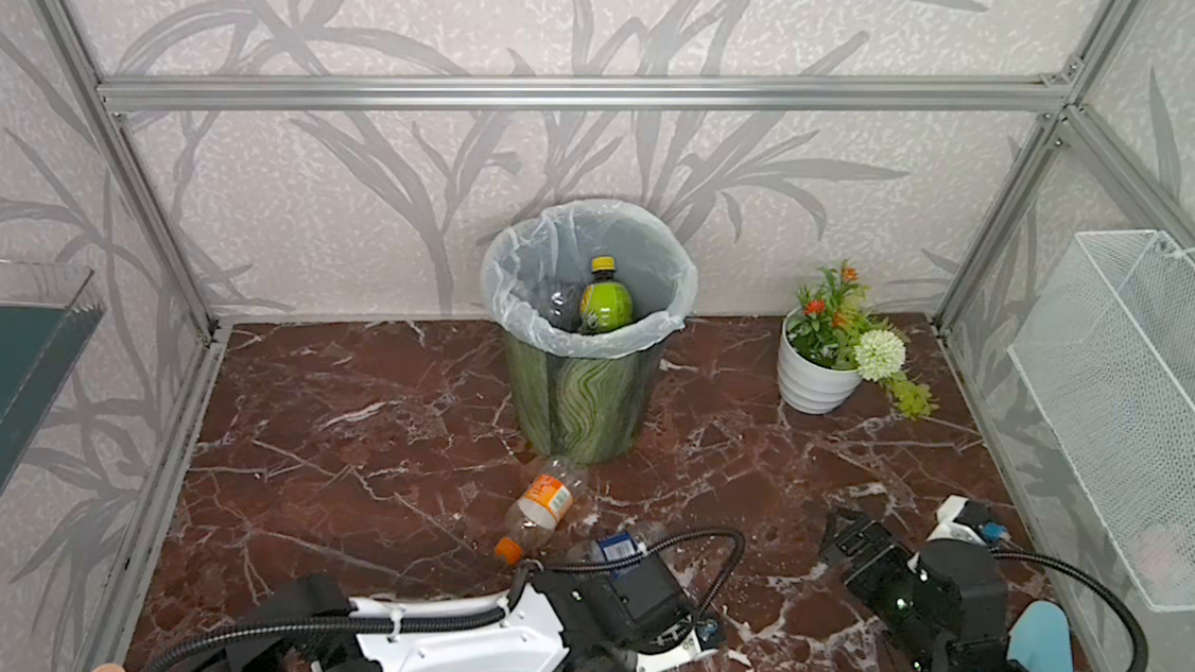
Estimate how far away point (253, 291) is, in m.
1.229
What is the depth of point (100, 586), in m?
0.996
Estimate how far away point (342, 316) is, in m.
1.265
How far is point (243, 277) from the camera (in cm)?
120.9
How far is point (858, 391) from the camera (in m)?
1.089
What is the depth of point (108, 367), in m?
1.027
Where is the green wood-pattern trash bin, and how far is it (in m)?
(579, 412), 0.962 m
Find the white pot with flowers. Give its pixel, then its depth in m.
(833, 340), 1.029 m
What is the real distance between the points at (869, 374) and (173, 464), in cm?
94.6
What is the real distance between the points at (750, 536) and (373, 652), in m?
0.631
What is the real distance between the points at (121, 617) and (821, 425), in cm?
94.9
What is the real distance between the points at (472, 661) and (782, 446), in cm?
68.7
